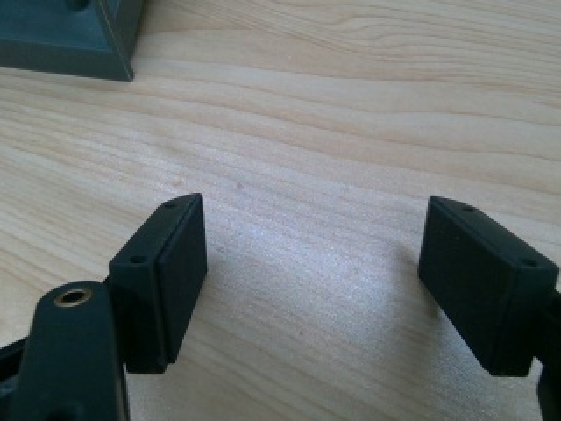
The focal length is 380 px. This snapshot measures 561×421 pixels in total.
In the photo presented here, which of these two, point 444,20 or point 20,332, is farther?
point 444,20

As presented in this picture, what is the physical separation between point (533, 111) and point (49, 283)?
167 mm

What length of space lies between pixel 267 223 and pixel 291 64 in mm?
69

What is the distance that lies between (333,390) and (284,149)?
0.073 m

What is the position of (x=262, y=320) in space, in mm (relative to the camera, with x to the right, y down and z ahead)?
(-5, 29, 100)

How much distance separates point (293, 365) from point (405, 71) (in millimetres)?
114

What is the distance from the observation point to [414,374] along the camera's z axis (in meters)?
0.093

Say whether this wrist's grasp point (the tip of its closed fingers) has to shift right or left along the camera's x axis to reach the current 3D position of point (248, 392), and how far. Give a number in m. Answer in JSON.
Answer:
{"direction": "left", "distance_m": 0.017}

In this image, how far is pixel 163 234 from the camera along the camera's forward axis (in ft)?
0.232

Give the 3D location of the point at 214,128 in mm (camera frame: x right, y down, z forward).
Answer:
(-22, -28, 130)

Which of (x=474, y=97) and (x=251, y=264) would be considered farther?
(x=474, y=97)

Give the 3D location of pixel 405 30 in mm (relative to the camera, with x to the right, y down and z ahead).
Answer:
(52, -74, 157)

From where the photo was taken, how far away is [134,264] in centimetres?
6.2

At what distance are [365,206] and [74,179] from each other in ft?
0.300

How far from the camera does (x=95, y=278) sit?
0.105 m

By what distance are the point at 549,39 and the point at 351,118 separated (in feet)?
0.317

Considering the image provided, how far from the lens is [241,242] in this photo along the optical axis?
0.361 feet

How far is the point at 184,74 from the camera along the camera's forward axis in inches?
5.64

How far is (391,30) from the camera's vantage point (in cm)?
15.7

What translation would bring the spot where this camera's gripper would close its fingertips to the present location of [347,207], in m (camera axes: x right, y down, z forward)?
(0.011, -0.007, 0.003)

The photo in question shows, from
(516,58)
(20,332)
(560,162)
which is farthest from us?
(516,58)

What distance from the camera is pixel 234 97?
13.8 centimetres

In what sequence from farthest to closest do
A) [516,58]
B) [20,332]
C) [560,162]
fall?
[516,58], [560,162], [20,332]

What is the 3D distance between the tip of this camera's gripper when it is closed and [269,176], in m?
0.024

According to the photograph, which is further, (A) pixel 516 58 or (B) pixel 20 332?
(A) pixel 516 58

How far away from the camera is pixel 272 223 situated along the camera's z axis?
113 millimetres

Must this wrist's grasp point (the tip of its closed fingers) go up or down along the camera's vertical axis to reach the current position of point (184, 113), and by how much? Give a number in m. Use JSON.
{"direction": "up", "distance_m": 0.041}
